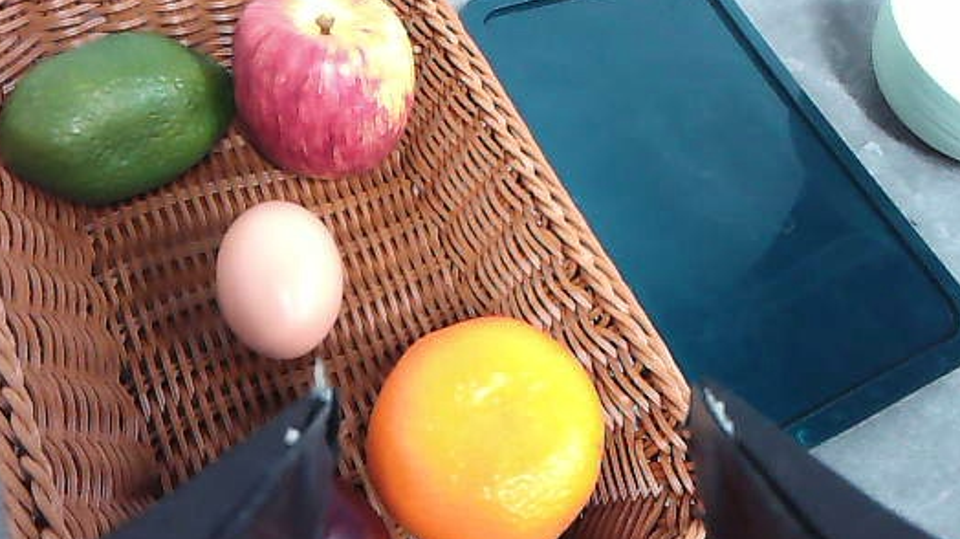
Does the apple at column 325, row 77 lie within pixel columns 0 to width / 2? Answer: Yes
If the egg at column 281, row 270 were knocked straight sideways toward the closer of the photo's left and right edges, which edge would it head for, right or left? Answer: Left
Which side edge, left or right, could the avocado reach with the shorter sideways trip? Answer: Left
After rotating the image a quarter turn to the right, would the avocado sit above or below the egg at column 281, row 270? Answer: Above
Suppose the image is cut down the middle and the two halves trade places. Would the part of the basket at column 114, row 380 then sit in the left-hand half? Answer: No
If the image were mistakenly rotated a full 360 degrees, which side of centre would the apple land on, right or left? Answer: Left
